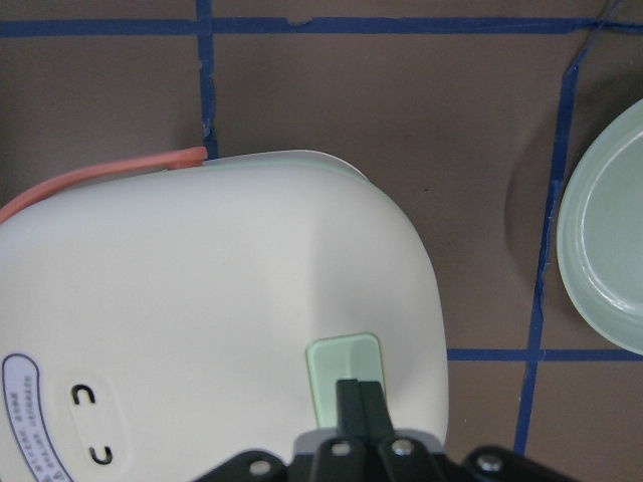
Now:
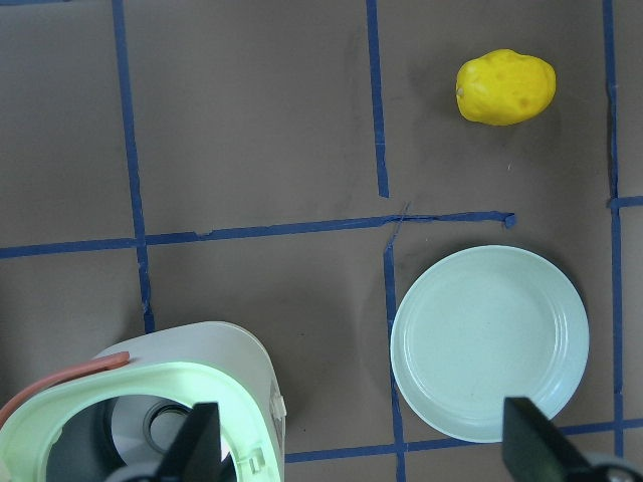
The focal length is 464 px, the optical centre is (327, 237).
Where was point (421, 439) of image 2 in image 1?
[564, 347]
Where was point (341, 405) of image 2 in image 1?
[464, 292]
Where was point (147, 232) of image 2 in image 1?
[214, 13]
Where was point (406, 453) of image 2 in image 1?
[540, 362]
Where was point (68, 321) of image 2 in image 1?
[97, 141]
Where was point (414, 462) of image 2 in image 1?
[549, 375]
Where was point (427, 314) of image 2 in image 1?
[615, 174]
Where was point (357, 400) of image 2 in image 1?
[487, 287]
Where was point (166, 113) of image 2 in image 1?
out of view
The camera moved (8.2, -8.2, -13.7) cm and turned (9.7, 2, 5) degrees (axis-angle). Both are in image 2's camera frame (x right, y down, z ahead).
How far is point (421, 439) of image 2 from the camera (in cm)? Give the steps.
Match in image 1: (564, 347)
Lens distortion: small
With the camera's turn undone = (564, 347) rotated by (-9.7, -2, -5) degrees = (568, 410)
Shift in x = 568 - 421 = 147 px
Pixels from centre = 568 - 327 = 241 px
Depth = (focal length * move right - pixels from centre * move ahead) / shift = (464 * 8.2 - 241 * (-13.7)) / 147 = (3804.8 - (-3301.7)) / 147 = 7106.5 / 147 = 48.3 cm
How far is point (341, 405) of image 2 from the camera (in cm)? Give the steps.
Match in image 1: (464, 292)
Lens distortion: small
With the camera's turn undone = (464, 292) rotated by (-9.7, -2, -5) degrees = (459, 361)
Shift in x = 459 - 341 = 118 px
Pixels from centre = 459 - 327 = 132 px
Depth = (focal length * move right - pixels from centre * move ahead) / shift = (464 * 8.2 - 132 * (-13.7)) / 118 = (3804.8 - (-1808.4)) / 118 = 5613.2 / 118 = 47.6 cm
